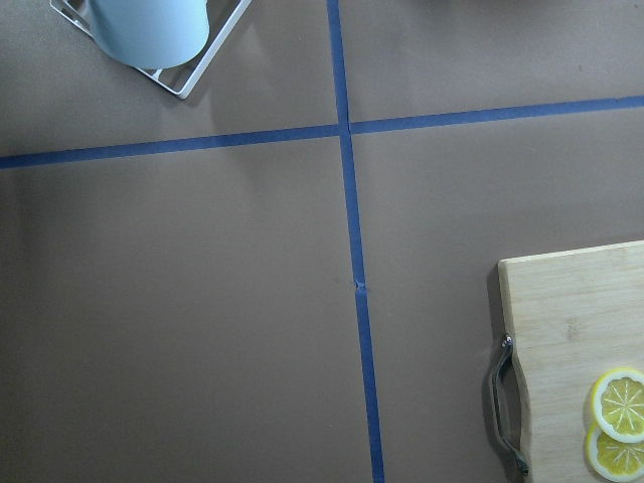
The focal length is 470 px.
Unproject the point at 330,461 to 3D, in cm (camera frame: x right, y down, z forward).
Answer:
(0.7, 18.3, 39.4)

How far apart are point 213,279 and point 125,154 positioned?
0.419 feet

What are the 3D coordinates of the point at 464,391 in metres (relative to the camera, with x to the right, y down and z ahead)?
(0.120, 0.125, 0.395)

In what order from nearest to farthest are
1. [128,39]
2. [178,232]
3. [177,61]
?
1. [128,39]
2. [177,61]
3. [178,232]

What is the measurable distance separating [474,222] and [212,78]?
0.822 feet

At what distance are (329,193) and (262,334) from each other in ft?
0.431

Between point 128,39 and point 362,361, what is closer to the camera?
point 128,39

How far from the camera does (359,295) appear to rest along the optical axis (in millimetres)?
394

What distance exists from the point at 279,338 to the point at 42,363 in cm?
19.9

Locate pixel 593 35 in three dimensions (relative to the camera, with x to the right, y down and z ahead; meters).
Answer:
(0.230, -0.177, 0.395)

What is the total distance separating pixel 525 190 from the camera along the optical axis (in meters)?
0.395

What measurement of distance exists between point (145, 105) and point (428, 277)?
10.92 inches

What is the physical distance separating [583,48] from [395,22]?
0.161m

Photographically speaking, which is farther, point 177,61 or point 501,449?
point 501,449

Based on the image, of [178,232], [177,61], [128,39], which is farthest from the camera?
[178,232]

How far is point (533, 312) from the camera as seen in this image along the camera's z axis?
381 millimetres

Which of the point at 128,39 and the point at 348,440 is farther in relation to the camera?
the point at 348,440

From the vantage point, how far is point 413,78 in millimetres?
394

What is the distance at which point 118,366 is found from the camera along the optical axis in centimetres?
39.1

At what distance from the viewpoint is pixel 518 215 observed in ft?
1.297

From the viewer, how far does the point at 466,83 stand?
0.394m

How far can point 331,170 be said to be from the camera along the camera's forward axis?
39.3 cm

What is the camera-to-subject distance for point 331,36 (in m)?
0.393
